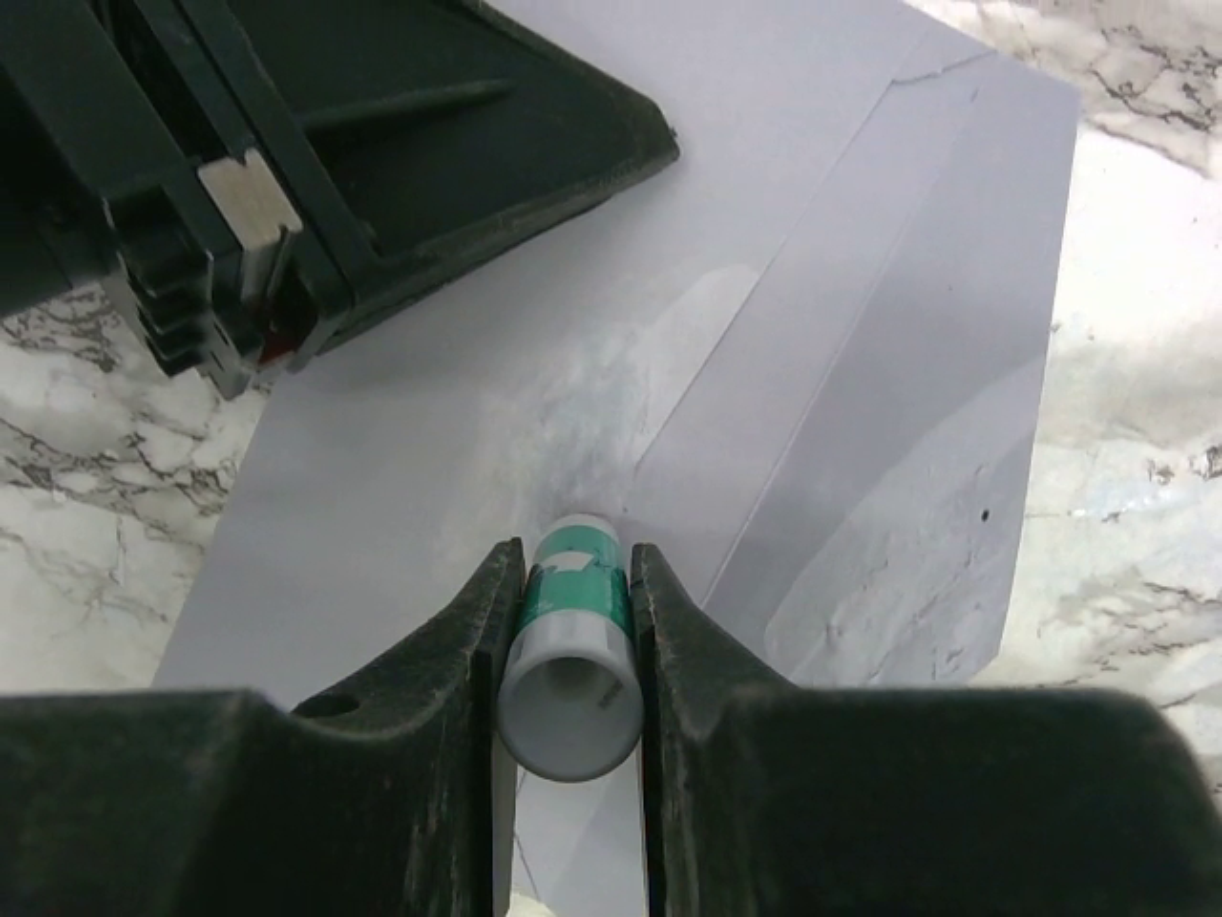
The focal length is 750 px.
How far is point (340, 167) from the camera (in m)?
0.113
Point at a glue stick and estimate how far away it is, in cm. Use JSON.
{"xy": [569, 707], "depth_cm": 10.2}
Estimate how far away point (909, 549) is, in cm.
17.0
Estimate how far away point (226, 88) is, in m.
0.092
